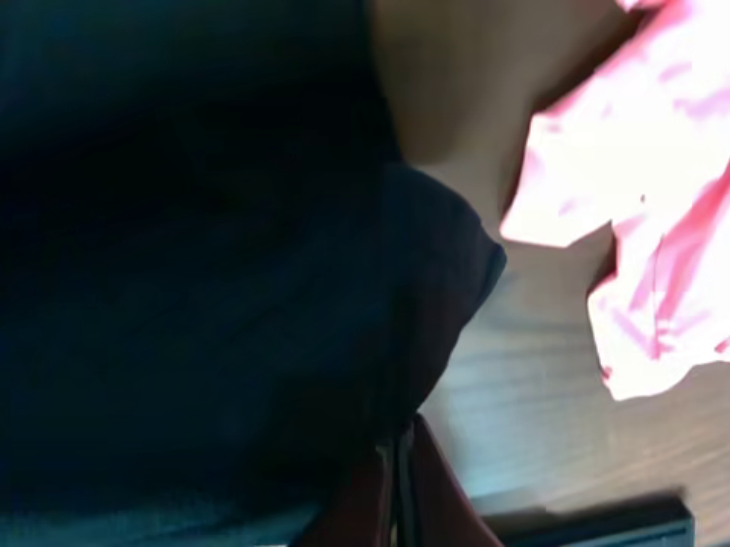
The camera depth at point <437, 34> is 0.235 meters.
The camera depth at point <149, 66> is 0.233 meters.
The camera depth at point <110, 72> is 0.233 meters.
The camera depth at point <709, 117> is 0.232 meters.
The camera depth at point <510, 38> is 0.236 meters.
The camera depth at point <577, 386> is 0.310 meters.
Point <491, 78> appears at a camera distance of 0.242 meters.
